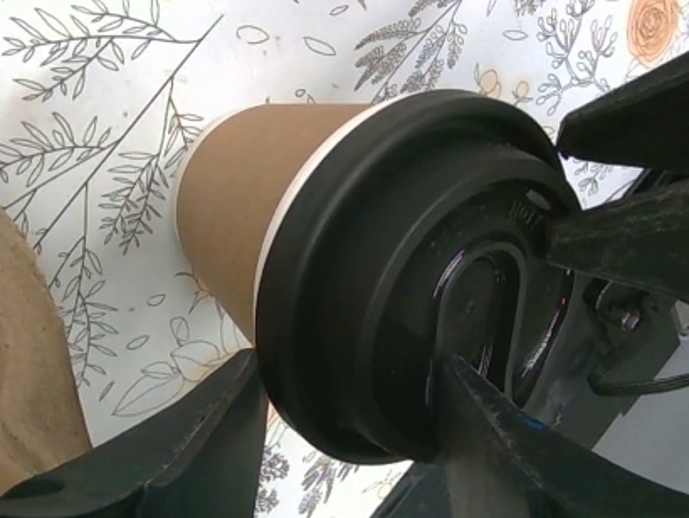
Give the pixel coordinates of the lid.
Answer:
(404, 300)

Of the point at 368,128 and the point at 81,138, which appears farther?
the point at 81,138

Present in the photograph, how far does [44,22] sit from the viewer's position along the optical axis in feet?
0.580

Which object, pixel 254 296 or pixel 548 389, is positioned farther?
pixel 548 389

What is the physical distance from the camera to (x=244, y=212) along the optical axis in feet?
0.494

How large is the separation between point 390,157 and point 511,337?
2.06 inches

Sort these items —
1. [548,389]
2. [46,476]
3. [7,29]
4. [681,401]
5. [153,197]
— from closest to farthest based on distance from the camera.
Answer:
[46,476]
[7,29]
[153,197]
[548,389]
[681,401]

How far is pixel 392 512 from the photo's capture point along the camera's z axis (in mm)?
323

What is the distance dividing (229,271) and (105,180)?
0.066 meters

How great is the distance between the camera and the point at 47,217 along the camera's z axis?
0.192 meters

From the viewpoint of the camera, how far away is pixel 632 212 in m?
0.128

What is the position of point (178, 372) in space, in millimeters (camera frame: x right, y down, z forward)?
(-58, 40, 230)

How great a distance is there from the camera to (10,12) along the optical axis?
0.172m

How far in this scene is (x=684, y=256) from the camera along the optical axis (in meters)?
0.129

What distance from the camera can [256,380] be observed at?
12.8 cm

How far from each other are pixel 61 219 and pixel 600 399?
327mm

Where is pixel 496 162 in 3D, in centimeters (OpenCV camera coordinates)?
(3.0, -1.9, 12.9)

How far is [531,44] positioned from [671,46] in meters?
0.102
